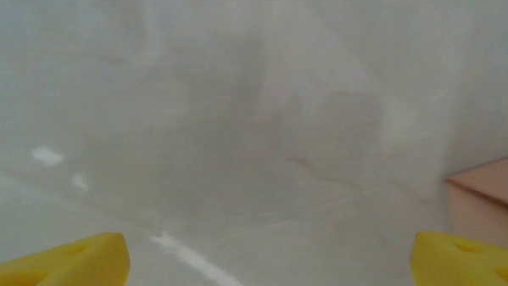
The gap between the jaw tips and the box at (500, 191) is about 0.10 m.
